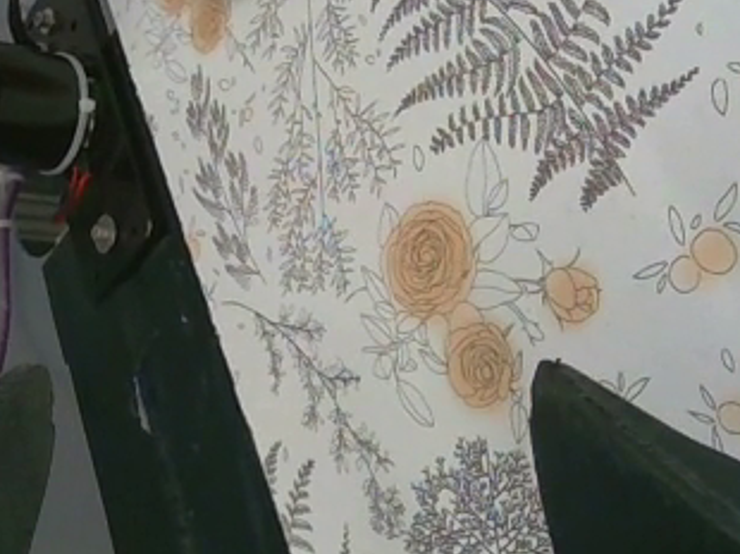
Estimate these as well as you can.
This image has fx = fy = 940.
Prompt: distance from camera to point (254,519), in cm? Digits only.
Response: 37.7

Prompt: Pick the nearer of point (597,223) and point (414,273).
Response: point (597,223)

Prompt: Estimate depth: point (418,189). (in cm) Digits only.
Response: 32.6

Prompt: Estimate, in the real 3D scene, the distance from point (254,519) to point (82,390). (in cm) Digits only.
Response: 15.1

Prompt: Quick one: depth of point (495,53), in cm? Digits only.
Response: 30.6

